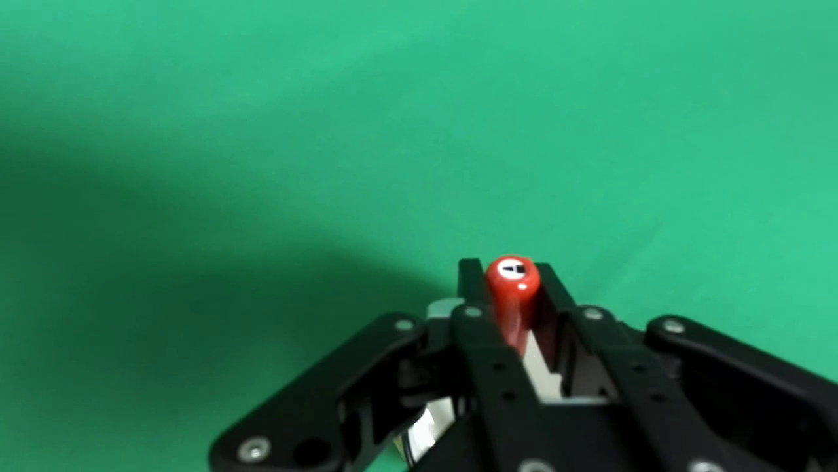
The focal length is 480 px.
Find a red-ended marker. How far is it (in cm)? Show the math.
Location: (513, 277)
Opposite edges: (508, 255), (526, 338)
Size in the image = √((526 - 508)² + (338 - 255)²) = 85 px
Real size ≈ 2.8 cm
Distance = focal length × real size / size in the image = 480 × 2.8 / 85 = 15.8 cm
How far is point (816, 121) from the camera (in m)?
0.38
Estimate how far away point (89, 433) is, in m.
0.23
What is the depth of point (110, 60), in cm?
26.6
